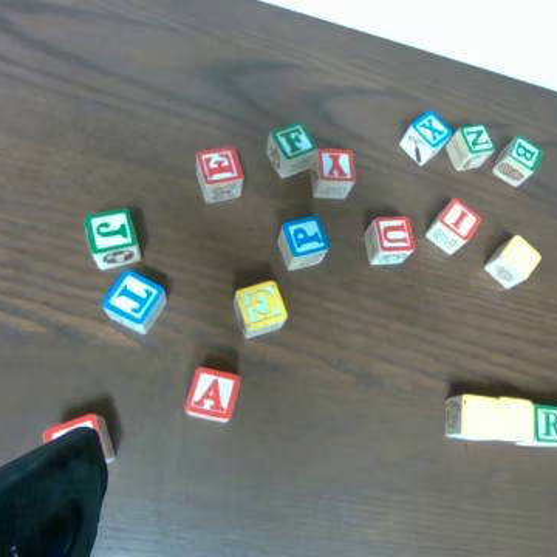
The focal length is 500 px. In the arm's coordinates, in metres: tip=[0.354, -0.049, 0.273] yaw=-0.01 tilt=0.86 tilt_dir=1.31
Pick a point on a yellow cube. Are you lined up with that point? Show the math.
Yellow cube: pixel (259, 307)
Spot straight below the gripper: (231, 466)
Error right in the image ≈ 0.008 m
Error up in the image ≈ 0.106 m
Image right, in the arm's axes = (cos(yaw), sin(yaw)) = (cos(-0.01), sin(-0.01)) = (1.000, -0.010)
Image up, in the arm's axes = (-sin(yaw), cos(yaw)) = (0.010, 1.000)
Move = error right × image right + error up × image up = 0.008 × (1.000, -0.010) + 0.106 × (0.010, 1.000) = (0.009, 0.106) m
New position = tip + move = (0.354, -0.049) + (0.009, 0.106) = (0.363, 0.057) m
Length of the move = √(0.009² + 0.106²) = 0.106 m
Lined up (within 0.02 m)? 0.106 ≥ 0.02, so no
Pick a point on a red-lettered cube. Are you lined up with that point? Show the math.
Red-lettered cube: pixel (214, 389)
Spot straight below the gripper: (231, 466)
Error right in the image ≈ -0.017 m
Error up in the image ≈ 0.047 m
Image right, in the arm's axes = (cos(yaw), sin(yaw)) = (cos(-0.01), sin(-0.01)) = (1.000, -0.010)
Image up, in the arm's axes = (-sin(yaw), cos(yaw)) = (0.010, 1.000)
Move = error right × image right + error up × image up = -0.017 × (1.000, -0.010) + 0.047 × (0.010, 1.000) = (-0.017, 0.047) m
New position = tip + move = (0.354, -0.049) + (-0.017, 0.047) = (0.337, -0.002) m
Length of the move = √((-0.017)² + 0.047²) = 0.050 m
Lined up (within 0.02 m)? 0.050 ≥ 0.02, so no
